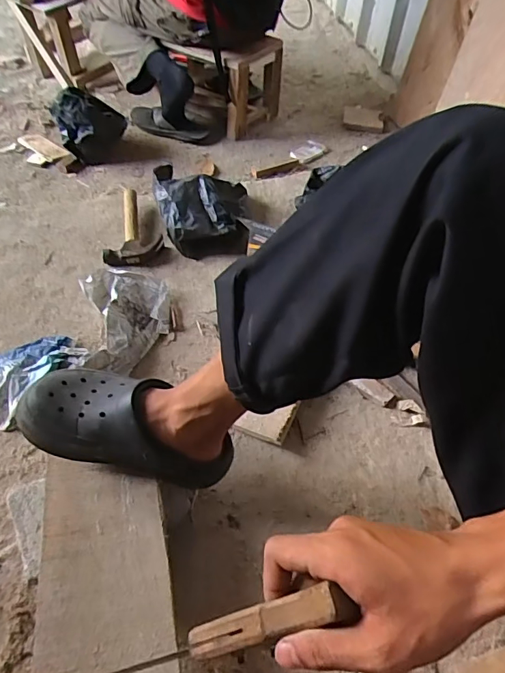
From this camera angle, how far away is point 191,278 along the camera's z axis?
940mm

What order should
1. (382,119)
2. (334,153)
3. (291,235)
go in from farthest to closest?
1. (382,119)
2. (334,153)
3. (291,235)

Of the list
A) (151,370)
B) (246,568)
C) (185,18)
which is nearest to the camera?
(246,568)

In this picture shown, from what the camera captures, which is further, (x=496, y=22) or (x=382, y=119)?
(x=382, y=119)

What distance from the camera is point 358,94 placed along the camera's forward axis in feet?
5.290

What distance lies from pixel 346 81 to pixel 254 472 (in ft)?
4.799

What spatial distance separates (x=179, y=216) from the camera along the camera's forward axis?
0.950m

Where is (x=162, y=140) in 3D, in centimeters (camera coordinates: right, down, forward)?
(-25.5, -55.4, 130.5)

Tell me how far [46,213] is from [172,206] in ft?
1.073

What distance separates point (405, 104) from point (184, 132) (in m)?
0.661

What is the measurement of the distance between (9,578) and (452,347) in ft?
2.006

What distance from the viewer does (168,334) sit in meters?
0.849

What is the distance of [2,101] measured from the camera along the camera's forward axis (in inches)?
56.60

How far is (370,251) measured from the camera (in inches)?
12.32

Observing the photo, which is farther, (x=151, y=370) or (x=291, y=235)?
(x=151, y=370)

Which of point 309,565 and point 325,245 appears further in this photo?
point 325,245

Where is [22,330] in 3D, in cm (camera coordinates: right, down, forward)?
(-42.4, -1.1, 85.0)

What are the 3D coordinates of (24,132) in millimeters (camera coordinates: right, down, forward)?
(-658, -591, 1337)

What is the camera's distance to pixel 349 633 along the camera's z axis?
24.9cm

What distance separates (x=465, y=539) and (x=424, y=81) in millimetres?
1355

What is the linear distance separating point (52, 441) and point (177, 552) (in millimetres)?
219

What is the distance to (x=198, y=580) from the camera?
59.1cm

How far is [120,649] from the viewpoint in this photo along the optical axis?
482mm
